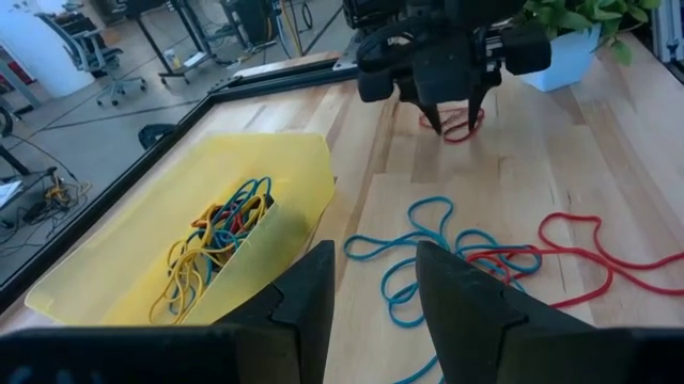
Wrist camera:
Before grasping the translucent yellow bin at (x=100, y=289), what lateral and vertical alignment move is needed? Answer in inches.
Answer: Left by 10 in and down by 6 in.
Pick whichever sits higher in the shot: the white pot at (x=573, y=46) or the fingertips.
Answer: The white pot at (x=573, y=46).
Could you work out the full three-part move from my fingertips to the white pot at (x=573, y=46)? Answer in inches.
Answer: Right by 9 in, up by 3 in and forward by 12 in.
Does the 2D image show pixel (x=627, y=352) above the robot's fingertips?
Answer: No.
